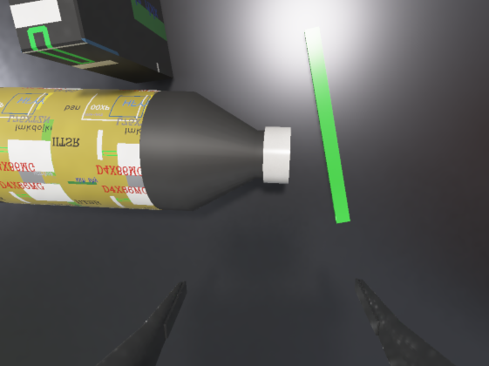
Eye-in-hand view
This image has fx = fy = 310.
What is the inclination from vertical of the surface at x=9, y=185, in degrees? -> 60
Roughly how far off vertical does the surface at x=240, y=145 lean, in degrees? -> 55
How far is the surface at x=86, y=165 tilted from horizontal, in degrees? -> 9
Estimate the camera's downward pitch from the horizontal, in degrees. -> 77
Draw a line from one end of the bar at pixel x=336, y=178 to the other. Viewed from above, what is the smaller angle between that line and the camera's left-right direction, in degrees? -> 78
